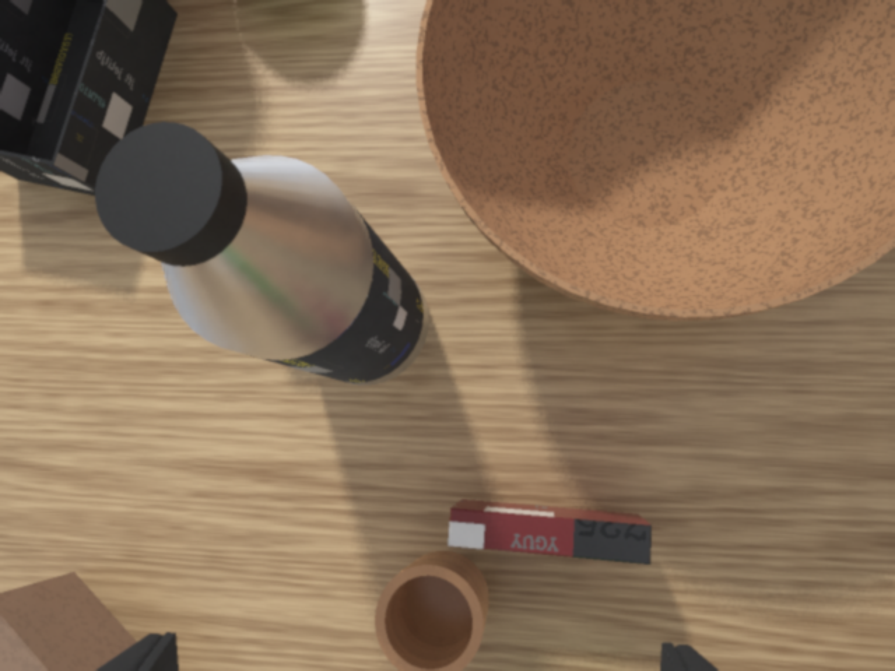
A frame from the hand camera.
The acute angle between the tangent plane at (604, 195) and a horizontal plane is 0°.
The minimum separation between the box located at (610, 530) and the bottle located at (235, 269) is 6.4 cm.
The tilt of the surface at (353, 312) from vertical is 0°.
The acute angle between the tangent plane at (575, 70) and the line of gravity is 51°.
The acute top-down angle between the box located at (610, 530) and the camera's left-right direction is 4°.
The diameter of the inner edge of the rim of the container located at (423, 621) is 3.4 cm.
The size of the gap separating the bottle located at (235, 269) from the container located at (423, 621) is 7.9 cm.
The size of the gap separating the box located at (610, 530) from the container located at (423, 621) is 0.8 cm.
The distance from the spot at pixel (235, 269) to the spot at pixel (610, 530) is 17.0 cm.
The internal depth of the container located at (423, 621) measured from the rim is 3.7 cm.
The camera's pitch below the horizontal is 78°.
